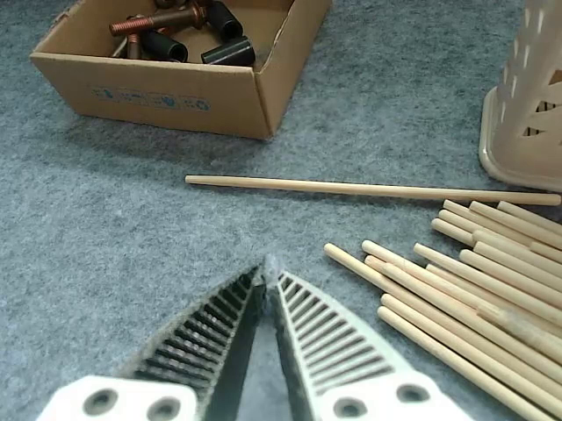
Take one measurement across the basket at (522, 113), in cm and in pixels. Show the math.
Physical size ~ 7.5 cm
Edge pixels: (520, 27), (520, 184)
Size in pixels = 184 - 27 = 157 px
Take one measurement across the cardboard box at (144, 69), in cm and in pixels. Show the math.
Physical size ~ 16.7 cm
Edge pixels: (39, 69), (301, 69)
Size in pixels = 301 - 39 = 262 px
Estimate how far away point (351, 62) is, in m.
0.27
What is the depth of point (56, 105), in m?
0.30
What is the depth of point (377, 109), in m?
0.24
